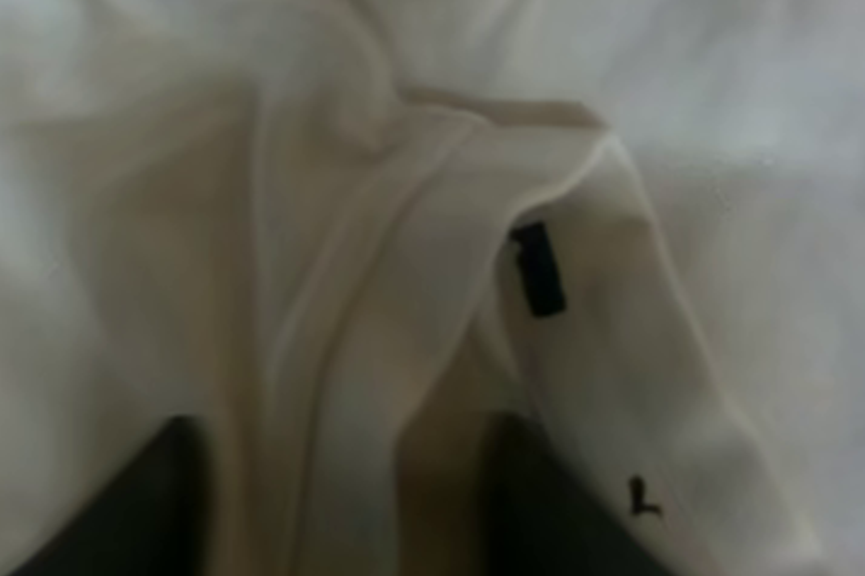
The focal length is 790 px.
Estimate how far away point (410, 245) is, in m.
0.100
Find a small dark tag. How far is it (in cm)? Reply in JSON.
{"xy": [534, 257], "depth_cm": 9.9}
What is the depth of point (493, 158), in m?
0.102
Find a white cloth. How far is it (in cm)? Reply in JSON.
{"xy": [35, 182], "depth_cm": 11.2}
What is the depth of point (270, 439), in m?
0.099
